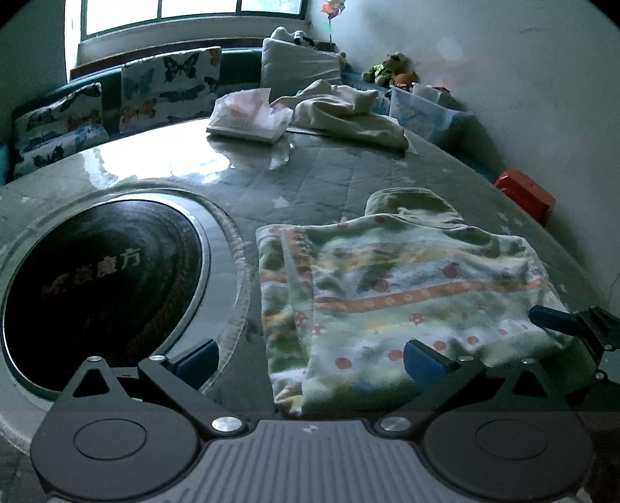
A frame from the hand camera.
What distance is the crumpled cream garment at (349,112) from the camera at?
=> The crumpled cream garment at (349,112) lies at roughly 47.2 centimeters from the camera.
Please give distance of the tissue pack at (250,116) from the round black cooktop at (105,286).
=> A string stretched from the tissue pack at (250,116) to the round black cooktop at (105,286) would measure 32.0 centimeters.
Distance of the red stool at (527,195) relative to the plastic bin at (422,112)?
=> The distance from the plastic bin at (422,112) to the red stool at (527,195) is 72.0 centimeters.
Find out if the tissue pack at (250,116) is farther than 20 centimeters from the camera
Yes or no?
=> yes
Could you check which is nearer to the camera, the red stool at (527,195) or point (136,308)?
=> Looking at the red stool at (527,195) and point (136,308), the camera sits closer to point (136,308).
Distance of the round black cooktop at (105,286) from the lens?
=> From where the picture was taken, the round black cooktop at (105,286) is about 20.2 centimeters away.
